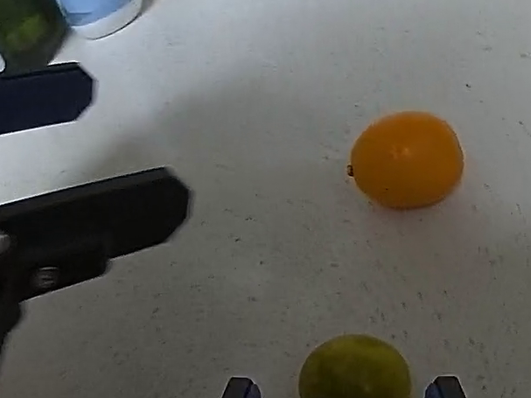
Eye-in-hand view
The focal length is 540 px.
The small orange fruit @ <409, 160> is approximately 0.04 m in width.
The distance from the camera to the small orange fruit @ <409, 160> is 0.17 m.
